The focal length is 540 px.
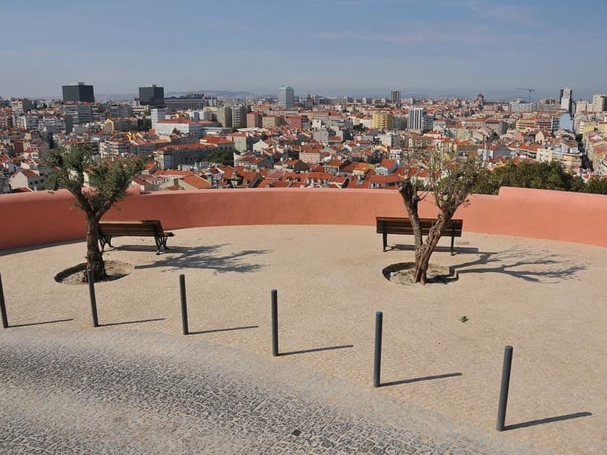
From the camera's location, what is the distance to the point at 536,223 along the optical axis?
32.3 ft

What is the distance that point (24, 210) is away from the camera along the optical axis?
9.60m

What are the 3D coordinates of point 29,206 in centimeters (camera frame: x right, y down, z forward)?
(-489, -37, 966)

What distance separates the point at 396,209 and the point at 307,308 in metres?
4.52

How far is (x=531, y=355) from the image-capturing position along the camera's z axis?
544cm

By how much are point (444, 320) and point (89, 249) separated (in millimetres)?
5120

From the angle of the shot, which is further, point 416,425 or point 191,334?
point 191,334

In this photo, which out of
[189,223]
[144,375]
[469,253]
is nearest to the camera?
[144,375]

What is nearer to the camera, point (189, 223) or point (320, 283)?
point (320, 283)

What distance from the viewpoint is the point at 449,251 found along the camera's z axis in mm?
9317

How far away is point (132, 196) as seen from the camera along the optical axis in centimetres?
1034

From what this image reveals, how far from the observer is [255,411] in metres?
4.40

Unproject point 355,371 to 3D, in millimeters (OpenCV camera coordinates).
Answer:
(490, 1362, 5056)

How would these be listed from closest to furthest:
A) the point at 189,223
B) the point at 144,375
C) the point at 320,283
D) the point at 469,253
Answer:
the point at 144,375
the point at 320,283
the point at 469,253
the point at 189,223

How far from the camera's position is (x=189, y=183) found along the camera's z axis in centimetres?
4956

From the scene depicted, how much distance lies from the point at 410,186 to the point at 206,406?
4.84 m

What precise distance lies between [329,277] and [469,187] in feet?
7.84

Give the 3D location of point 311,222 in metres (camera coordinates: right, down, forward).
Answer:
(0.16, -0.10, 11.03)

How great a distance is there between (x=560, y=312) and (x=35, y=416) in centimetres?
579

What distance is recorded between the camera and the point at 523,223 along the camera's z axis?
9975 millimetres

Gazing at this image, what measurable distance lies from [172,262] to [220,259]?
30.2 inches

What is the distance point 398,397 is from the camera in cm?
461

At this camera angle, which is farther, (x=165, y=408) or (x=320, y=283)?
(x=320, y=283)
